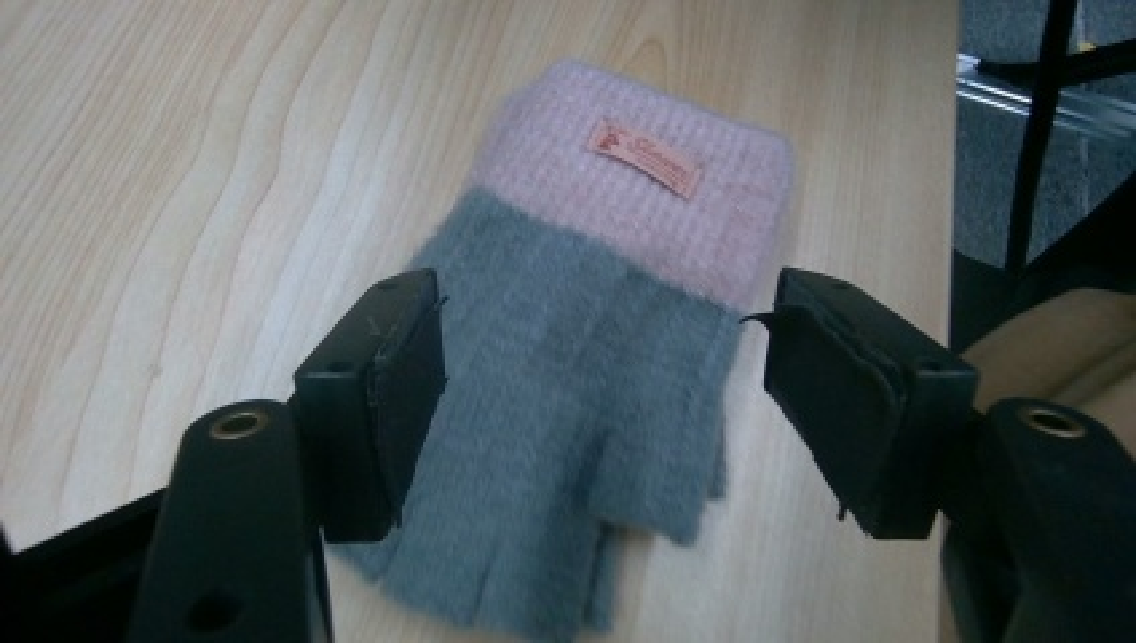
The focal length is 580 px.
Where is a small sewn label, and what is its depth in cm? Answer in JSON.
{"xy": [625, 143], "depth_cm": 16.3}
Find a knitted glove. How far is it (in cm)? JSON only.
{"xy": [598, 250], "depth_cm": 15.6}
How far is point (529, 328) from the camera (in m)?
0.152
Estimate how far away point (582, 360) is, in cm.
15.3
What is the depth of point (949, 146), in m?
0.215
